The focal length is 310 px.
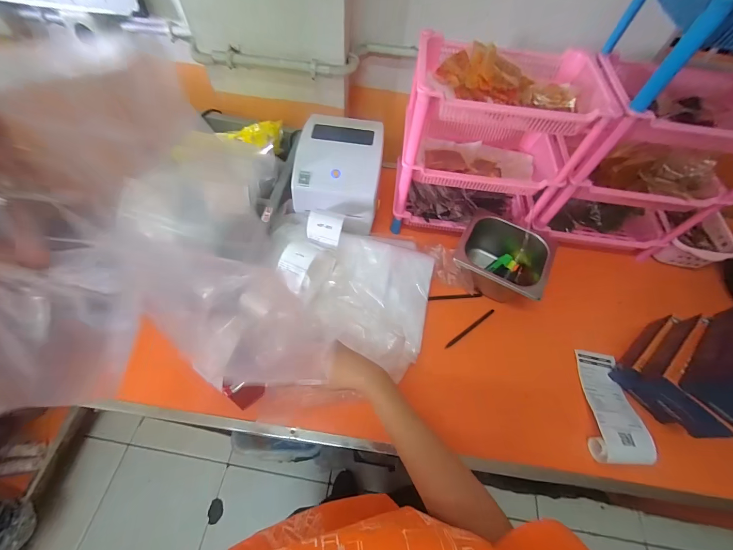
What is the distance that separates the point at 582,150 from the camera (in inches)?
19.91

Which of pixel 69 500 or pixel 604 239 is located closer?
pixel 604 239

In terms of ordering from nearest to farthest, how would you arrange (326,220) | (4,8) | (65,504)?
(326,220), (4,8), (65,504)

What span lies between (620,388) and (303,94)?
0.936 meters

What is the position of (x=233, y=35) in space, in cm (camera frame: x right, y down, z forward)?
(-27.8, -50.0, 65.1)

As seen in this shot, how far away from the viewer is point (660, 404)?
51.0 centimetres

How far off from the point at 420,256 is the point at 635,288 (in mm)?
541

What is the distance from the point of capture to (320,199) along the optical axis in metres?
0.611

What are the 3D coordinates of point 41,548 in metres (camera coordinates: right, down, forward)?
(-1.095, 0.916, 1.052)

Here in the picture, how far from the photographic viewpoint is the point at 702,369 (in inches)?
18.05

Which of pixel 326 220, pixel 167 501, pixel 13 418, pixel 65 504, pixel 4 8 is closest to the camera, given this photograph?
pixel 326 220

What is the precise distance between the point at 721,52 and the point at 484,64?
560mm

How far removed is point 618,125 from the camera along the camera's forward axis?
1.580ft

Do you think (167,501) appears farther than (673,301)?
Yes

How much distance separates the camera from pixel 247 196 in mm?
596

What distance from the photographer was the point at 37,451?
3.259ft

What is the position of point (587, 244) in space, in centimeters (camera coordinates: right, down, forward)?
(53.7, -7.5, 76.1)

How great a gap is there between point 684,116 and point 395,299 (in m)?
0.572

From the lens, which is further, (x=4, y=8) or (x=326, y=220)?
(x=4, y=8)

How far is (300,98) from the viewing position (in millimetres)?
792

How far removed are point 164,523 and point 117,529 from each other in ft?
0.594

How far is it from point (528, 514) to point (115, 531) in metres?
1.529

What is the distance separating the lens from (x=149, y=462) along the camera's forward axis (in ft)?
4.174
